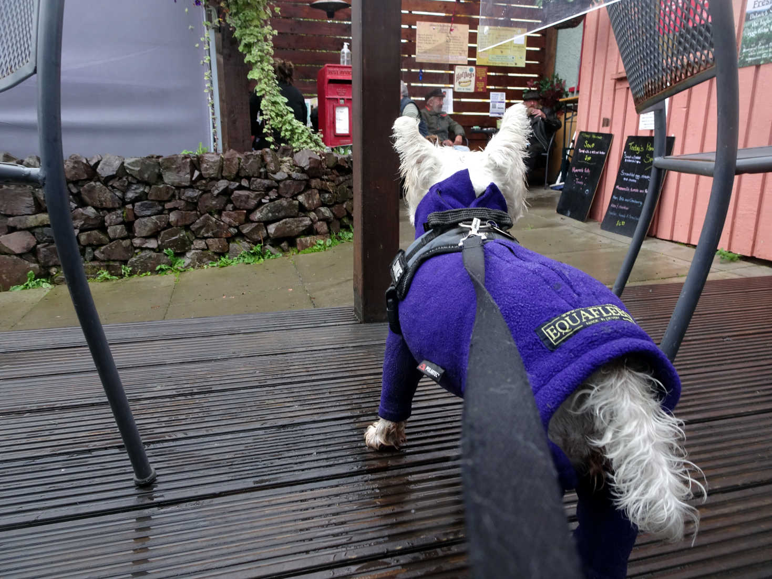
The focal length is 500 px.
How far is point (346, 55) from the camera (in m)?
7.859
